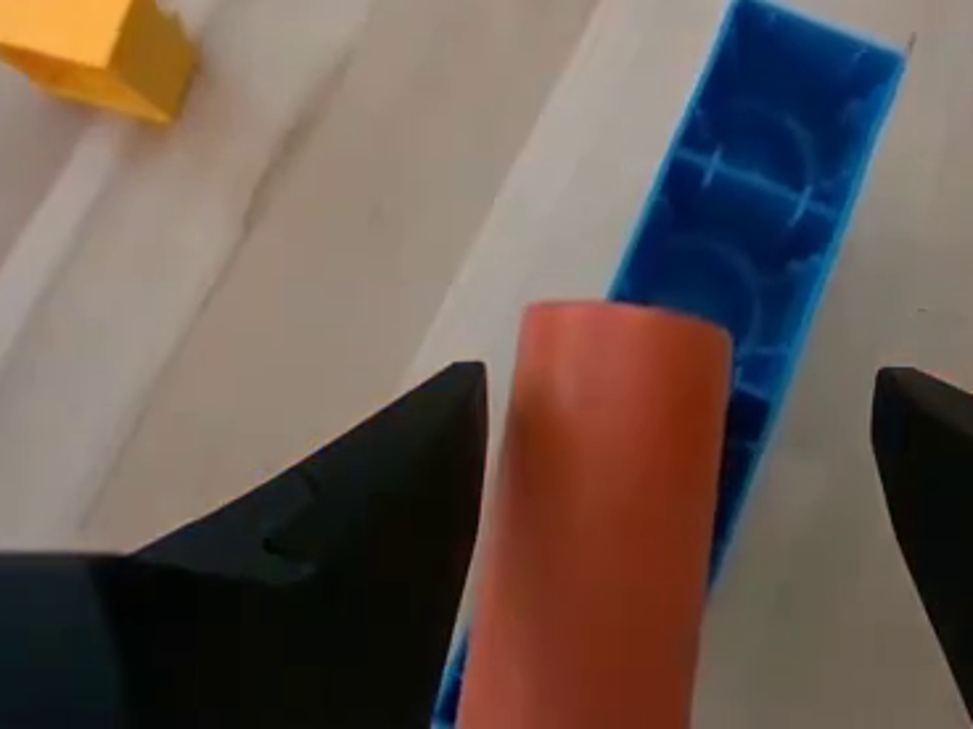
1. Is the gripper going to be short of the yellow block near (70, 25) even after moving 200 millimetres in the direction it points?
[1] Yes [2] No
[2] No
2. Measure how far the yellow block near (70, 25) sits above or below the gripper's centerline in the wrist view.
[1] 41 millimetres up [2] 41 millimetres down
[1] 41 millimetres up
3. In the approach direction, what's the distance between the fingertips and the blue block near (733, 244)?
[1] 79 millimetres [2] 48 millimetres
[2] 48 millimetres
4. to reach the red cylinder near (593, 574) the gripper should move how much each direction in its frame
9 millimetres to the left; 16 millimetres down; 12 millimetres back
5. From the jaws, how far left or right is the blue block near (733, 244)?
16 millimetres to the right
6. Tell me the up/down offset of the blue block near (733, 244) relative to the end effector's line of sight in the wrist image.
6 millimetres up
